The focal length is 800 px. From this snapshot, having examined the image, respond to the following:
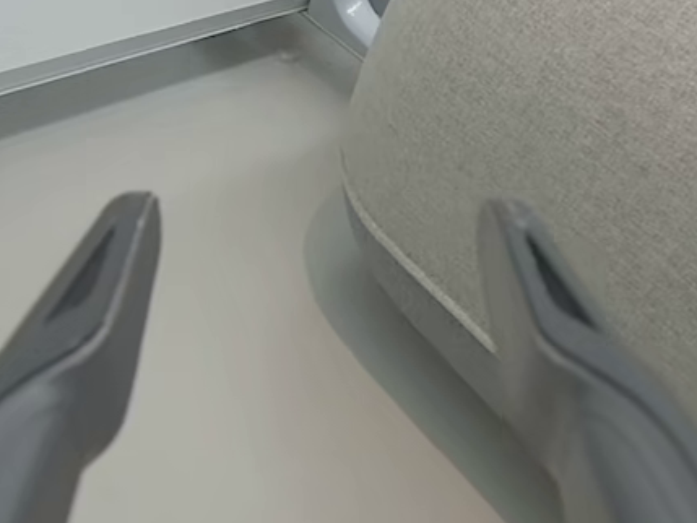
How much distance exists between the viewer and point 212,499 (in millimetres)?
464

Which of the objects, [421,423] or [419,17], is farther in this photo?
[421,423]

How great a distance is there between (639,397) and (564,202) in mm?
299

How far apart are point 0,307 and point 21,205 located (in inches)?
3.67

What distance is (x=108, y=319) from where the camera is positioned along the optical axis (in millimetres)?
82

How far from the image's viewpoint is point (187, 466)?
473mm

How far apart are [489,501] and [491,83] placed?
0.269m

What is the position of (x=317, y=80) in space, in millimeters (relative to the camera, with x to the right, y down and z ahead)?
(-28, -175, 746)

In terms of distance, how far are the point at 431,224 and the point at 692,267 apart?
14.0 centimetres

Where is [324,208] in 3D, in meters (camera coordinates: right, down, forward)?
(-0.019, -0.044, 0.642)

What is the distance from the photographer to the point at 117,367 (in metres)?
0.085

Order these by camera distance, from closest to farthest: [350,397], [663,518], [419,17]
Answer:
1. [663,518]
2. [419,17]
3. [350,397]

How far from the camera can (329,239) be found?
0.621 metres

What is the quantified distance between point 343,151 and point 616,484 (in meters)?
0.426

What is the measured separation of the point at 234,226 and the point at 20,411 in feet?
1.762

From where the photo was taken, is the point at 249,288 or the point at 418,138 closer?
the point at 418,138

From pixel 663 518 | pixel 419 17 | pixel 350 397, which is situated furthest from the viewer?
pixel 350 397

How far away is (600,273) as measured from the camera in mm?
363

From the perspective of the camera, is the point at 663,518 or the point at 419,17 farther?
the point at 419,17

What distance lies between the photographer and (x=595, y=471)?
0.240 feet

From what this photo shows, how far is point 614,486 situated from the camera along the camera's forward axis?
0.071m

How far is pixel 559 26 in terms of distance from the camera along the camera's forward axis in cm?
34.3

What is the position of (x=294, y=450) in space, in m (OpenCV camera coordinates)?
(-0.032, 0.115, 0.498)
